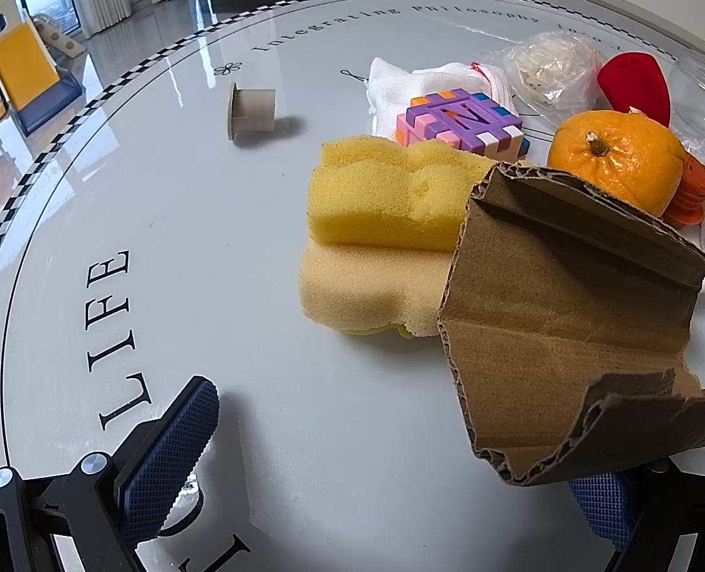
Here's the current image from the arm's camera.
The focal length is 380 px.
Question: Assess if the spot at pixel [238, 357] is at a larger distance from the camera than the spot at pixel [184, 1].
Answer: No.

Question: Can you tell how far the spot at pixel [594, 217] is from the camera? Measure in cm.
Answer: 7.7

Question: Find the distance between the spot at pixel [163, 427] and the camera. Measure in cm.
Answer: 8.1

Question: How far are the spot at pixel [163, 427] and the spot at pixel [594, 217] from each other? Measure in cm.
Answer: 11.5

